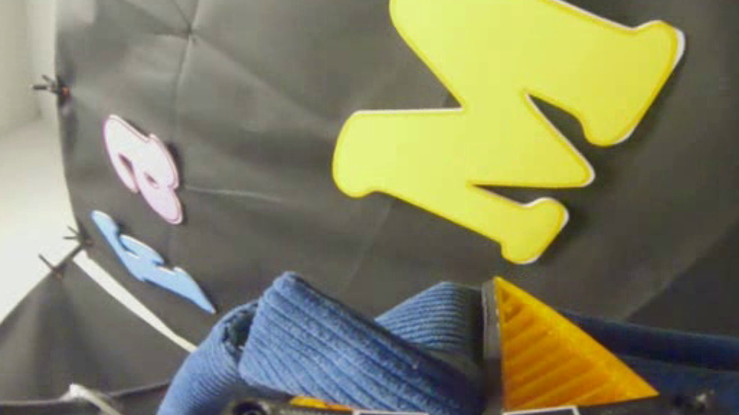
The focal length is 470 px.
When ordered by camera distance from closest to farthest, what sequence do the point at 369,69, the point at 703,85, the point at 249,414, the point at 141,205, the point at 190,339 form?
the point at 249,414 < the point at 703,85 < the point at 369,69 < the point at 141,205 < the point at 190,339

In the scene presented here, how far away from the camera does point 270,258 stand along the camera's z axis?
2.293ft

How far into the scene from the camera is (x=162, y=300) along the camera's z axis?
959 millimetres

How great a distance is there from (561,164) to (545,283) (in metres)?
0.189

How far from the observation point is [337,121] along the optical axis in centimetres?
49.4

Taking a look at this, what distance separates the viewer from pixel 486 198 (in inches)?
18.73

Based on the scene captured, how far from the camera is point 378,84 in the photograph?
452 millimetres

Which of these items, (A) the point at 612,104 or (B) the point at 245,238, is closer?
(A) the point at 612,104

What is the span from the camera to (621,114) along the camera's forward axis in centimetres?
37.6

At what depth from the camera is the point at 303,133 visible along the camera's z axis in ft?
1.716

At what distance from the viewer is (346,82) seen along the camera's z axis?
465 mm

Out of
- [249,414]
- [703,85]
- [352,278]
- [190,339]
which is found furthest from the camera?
[190,339]

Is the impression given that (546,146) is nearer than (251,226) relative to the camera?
Yes

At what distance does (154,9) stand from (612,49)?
0.581 m

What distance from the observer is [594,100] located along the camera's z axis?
0.377m

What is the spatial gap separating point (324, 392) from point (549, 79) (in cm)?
37.4

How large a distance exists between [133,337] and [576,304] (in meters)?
0.993

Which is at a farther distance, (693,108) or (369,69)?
(369,69)

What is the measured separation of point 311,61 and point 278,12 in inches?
2.90

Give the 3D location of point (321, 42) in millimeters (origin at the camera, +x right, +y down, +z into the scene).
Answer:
(-55, -190, 452)

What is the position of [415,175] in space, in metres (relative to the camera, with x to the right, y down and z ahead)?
(0.049, -0.039, 0.491)

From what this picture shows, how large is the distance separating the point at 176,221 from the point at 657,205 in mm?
730

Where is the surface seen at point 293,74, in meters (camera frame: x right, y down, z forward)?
(-0.088, -0.161, 0.488)
